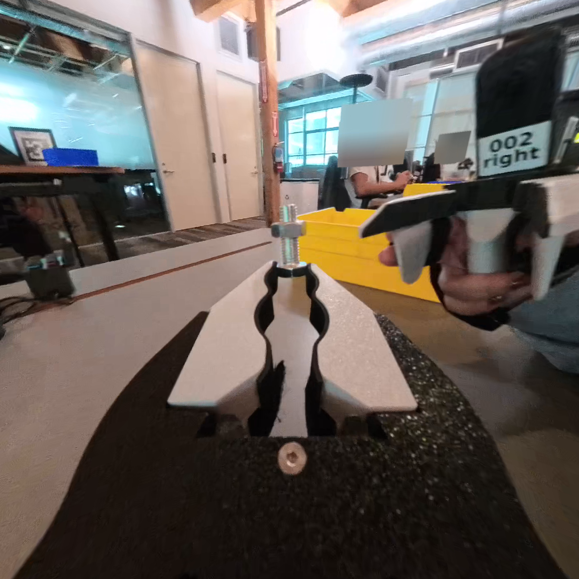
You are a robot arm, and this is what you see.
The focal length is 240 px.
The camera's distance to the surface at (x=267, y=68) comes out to 3.09 m.
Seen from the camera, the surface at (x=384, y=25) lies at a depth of 3.58 m.
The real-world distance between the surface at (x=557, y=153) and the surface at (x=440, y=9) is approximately 5.11 m.
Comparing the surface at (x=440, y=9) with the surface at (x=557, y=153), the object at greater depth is the surface at (x=440, y=9).
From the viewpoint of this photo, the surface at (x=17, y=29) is 2.36 m away.
